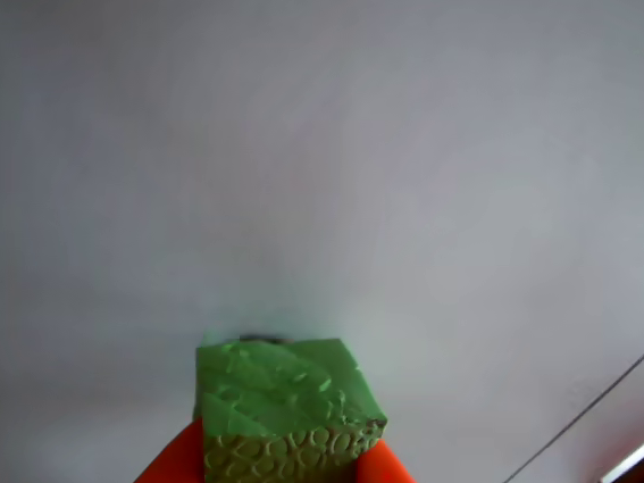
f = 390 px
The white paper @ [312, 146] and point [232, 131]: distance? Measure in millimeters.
15 mm
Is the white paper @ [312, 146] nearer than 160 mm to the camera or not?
yes
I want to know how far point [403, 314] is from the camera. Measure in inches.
3.9 in
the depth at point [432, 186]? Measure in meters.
0.083 m
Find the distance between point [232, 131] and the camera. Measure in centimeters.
6.9 cm
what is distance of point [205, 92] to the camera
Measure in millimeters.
66 mm
